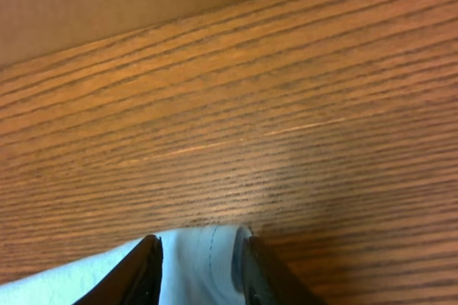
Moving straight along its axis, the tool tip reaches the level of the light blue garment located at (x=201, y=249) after 18 mm.
